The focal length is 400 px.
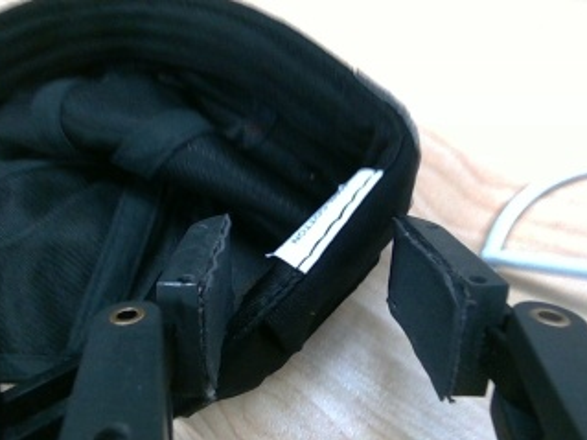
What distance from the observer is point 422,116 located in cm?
18.6

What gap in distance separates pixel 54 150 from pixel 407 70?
0.17 meters

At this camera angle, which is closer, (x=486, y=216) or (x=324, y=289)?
(x=324, y=289)

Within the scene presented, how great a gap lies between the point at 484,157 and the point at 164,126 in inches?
5.14

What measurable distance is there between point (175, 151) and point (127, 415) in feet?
0.34

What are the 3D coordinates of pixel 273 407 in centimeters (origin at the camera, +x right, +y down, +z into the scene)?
(-0.6, 5.9, 12.6)

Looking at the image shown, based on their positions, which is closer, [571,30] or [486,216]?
[486,216]

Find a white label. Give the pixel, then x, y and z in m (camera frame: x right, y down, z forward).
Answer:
(328,221), at (0.008, 0.000, 0.098)

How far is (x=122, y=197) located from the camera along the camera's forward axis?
0.490 ft

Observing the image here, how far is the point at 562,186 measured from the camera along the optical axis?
0.527 feet

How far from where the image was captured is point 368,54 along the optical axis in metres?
0.21

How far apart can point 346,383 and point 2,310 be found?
0.12 meters

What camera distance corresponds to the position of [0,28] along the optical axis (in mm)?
166

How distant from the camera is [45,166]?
6.09 inches

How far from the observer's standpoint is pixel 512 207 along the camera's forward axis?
154mm

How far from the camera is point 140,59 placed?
172 mm

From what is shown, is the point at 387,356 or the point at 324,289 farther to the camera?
the point at 387,356

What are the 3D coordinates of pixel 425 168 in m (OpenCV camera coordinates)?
(0.055, -0.022, 0.170)
